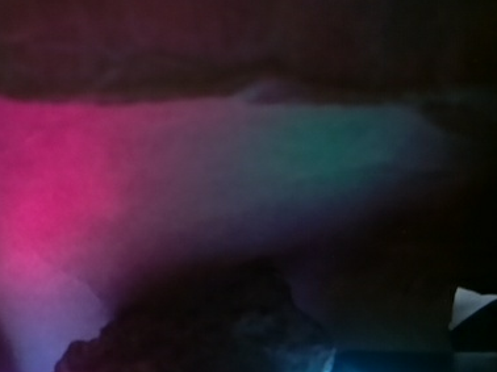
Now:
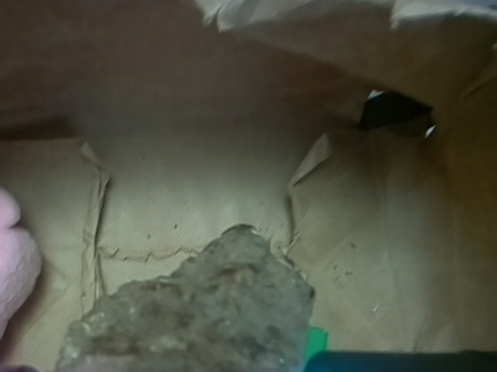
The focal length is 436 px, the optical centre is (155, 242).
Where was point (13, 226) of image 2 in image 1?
out of view
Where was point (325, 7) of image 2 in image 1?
moved
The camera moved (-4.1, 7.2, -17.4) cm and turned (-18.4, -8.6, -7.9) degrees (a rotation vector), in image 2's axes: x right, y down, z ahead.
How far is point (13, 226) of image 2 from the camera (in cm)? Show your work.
In image 1: out of view, so can't triangulate
Depth by eye ≈ 19.7 cm
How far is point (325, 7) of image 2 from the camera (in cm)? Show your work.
In image 1: it moved, so can't triangulate
Depth by eye ≈ 12.5 cm
